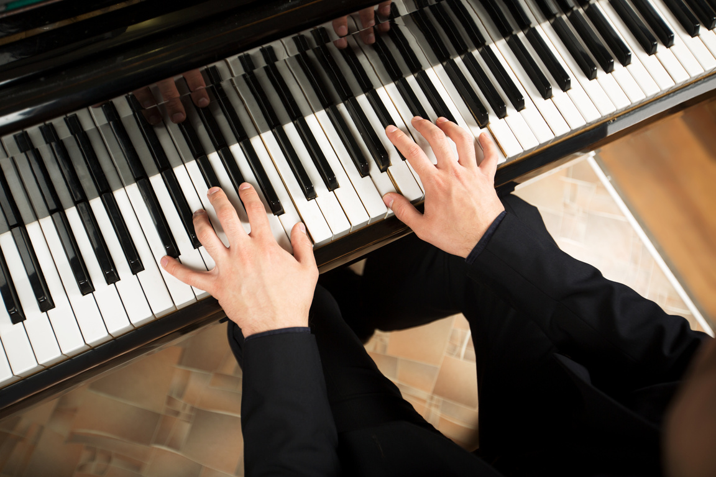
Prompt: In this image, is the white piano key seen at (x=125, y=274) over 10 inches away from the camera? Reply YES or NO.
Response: YES

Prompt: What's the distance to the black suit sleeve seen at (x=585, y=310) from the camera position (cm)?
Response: 45.6

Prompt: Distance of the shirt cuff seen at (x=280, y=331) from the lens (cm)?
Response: 43.8

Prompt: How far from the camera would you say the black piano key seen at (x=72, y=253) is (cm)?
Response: 45.3

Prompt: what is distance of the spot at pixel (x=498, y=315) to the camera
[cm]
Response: 56.6

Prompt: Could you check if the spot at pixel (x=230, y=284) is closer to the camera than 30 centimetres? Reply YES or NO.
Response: NO

